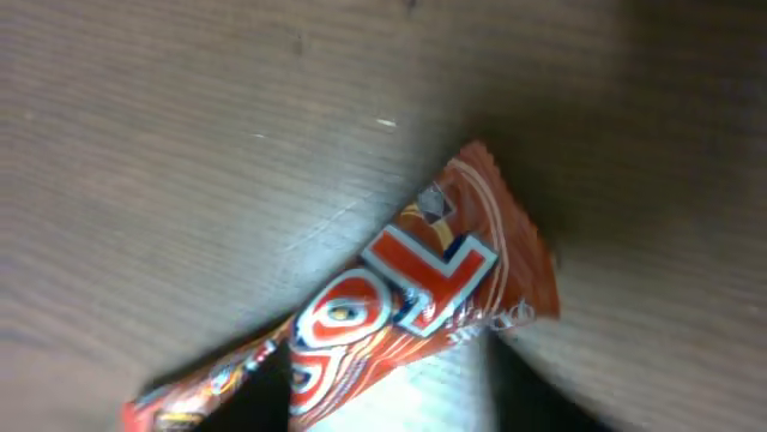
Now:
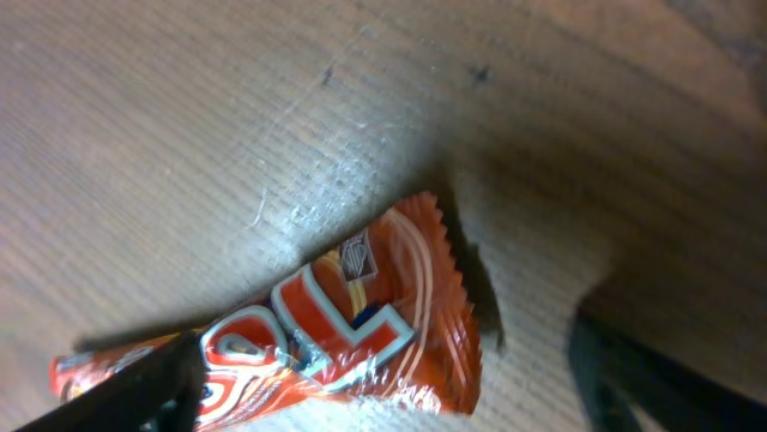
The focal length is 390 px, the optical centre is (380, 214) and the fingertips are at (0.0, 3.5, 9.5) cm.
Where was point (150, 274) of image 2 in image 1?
[194, 286]
